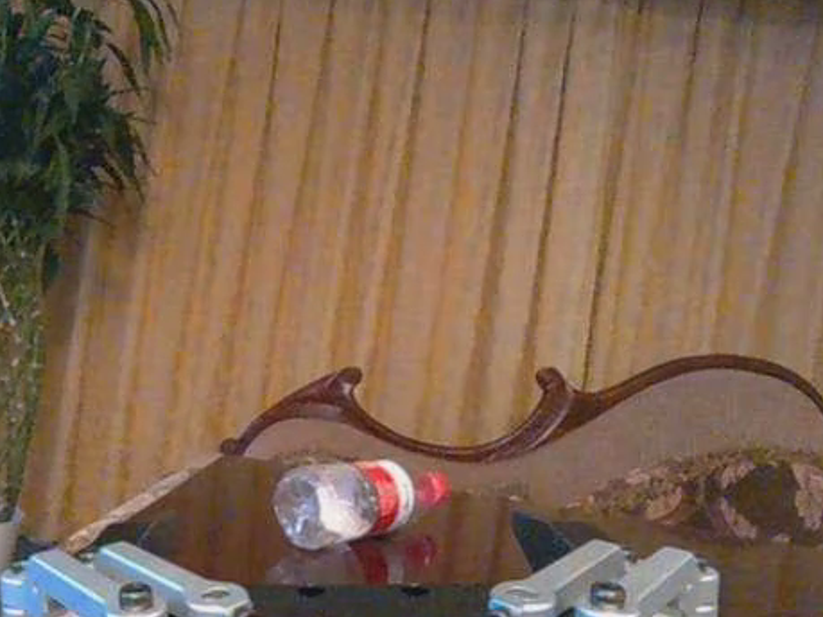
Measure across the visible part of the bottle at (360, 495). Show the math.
Actual span ≈ 6.0 cm
Edge pixels: (353, 464), (369, 535)
Span in the image = √((369 − 353)² + (535 − 464)²) = 73 px
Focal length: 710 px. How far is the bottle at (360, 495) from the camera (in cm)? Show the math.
Distance = focal length × actual span ÷ span in the image = 710 × 6.0 ÷ 73 = 58.4 cm
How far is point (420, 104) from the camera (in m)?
2.489
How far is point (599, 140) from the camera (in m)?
2.401
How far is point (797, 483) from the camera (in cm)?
163.0
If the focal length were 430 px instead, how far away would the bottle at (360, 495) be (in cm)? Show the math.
Distance = focal length × actual span ÷ span in the image = 430 × 6.0 ÷ 73 = 35.3 cm
